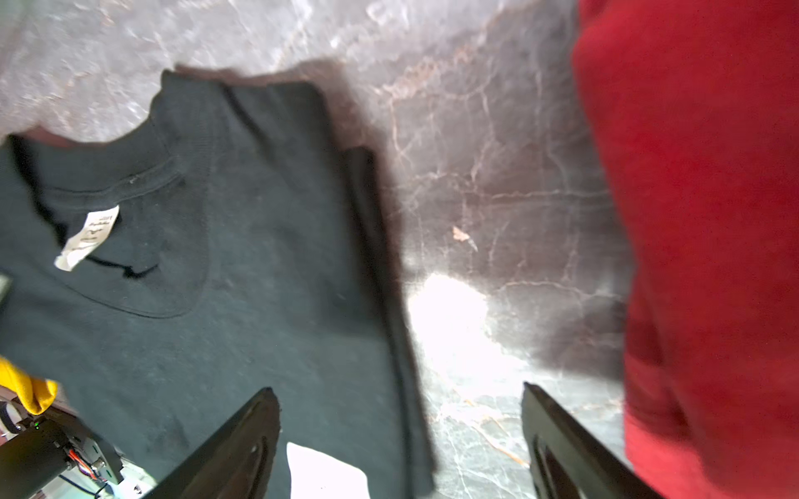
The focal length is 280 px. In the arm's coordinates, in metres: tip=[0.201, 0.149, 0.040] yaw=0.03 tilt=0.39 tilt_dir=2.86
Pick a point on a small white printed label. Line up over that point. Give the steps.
Small white printed label: at (95, 231)
Where the gripper would land: (423, 343)
Offset right in the picture ~ -0.195 m
Offset up in the picture ~ 0.031 m
Picture right, in the arm's axes = (cos(yaw), sin(yaw)) = (cos(0.03), sin(0.03)) = (1.000, 0.030)
Picture up, in the arm's axes = (-sin(yaw), cos(yaw)) = (-0.030, 1.000)
Move = offset right * picture right + offset up * picture up = -0.195 * (1.000, 0.030) + 0.031 * (-0.030, 1.000) = (-0.196, 0.025) m
Goal = tip + move = (0.201, 0.149) + (-0.196, 0.025) = (0.005, 0.174) m
Length of the move = sqrt((-0.196)**2 + 0.025**2) = 0.198 m
Lined up to begin with (within 0.02 m)? 0.198 >= 0.02, so no
